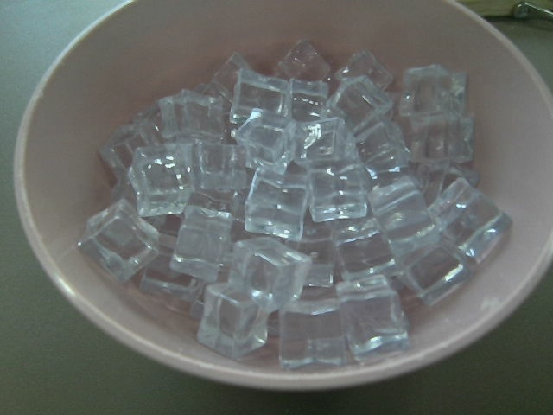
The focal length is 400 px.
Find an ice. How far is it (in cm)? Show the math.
Position in the image: (117, 239)
Endpoints: (94, 215), (144, 265)
Apparent size = √((144 - 94)² + (265 - 215)²) = 71 px
Physical size ≈ 3.0 cm
Distance = focal length · physical size / apparent size = 400 · 3.0 / 71 = 16.9 cm
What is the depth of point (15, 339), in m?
0.202
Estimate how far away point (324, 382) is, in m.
0.121
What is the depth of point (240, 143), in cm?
20.4
